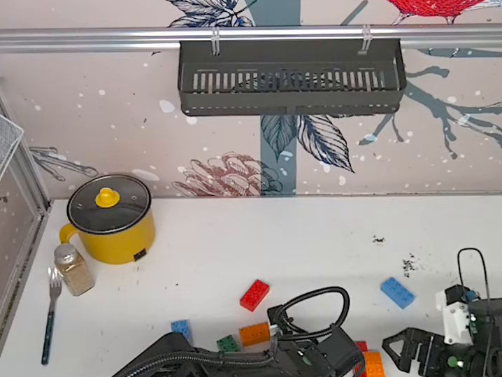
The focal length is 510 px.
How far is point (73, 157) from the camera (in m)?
1.189
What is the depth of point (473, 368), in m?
0.691
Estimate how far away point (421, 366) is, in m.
0.739
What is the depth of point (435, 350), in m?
0.742
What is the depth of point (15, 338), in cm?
99.9
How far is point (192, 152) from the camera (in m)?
1.173
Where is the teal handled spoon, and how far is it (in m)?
(54, 280), 1.071 m
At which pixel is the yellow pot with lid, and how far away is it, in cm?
(111, 214), 113.4 cm
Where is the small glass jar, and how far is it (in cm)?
(77, 275), 101.6 cm
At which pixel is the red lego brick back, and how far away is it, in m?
(255, 294), 1.032 m
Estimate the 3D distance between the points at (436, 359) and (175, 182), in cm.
74.8
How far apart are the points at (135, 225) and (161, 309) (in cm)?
17.9
